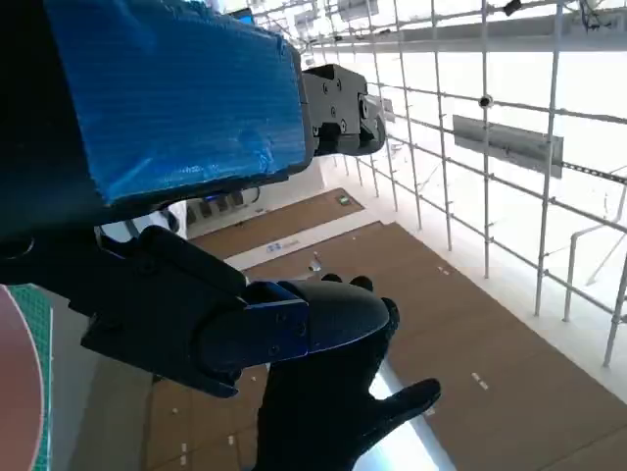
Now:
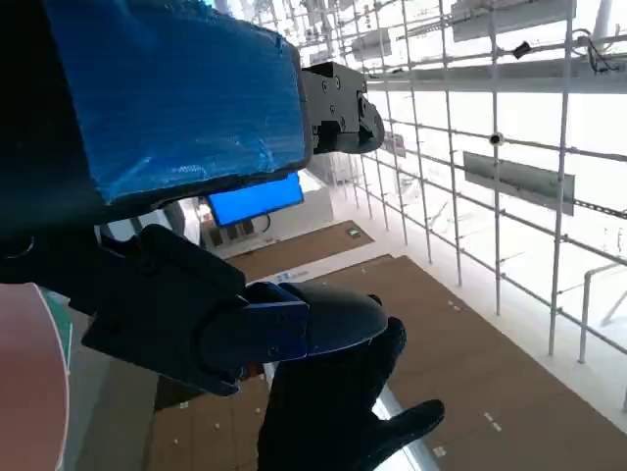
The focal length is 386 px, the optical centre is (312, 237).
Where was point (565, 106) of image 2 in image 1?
[555, 65]
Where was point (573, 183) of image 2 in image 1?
[562, 145]
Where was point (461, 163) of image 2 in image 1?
[451, 127]
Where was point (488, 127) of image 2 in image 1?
[477, 89]
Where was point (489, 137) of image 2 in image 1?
[478, 100]
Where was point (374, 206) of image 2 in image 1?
[364, 173]
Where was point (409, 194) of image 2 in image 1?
[398, 160]
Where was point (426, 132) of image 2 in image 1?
[415, 96]
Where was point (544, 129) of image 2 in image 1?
[534, 90]
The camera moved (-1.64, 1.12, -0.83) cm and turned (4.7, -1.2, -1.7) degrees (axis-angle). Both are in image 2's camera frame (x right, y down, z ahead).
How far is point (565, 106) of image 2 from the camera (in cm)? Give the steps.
Same point in image 1: (555, 65)
Lens distortion: small
With the camera's turn undone = (555, 65) rotated by (-4.7, 1.2, 1.7) degrees = (563, 107)
Disparity in x = 563 − 565 = -2 px, too small to triangulate
Estimated depth ≈ 229.2 cm
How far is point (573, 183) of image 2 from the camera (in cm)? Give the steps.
Same point in image 1: (562, 145)
Lens distortion: small
With the camera's turn undone = (562, 145) rotated by (-4.7, 1.2, 1.7) degrees = (572, 184)
Disparity in x = 572 − 573 = -1 px, too small to triangulate
Estimated depth ≈ 248.2 cm
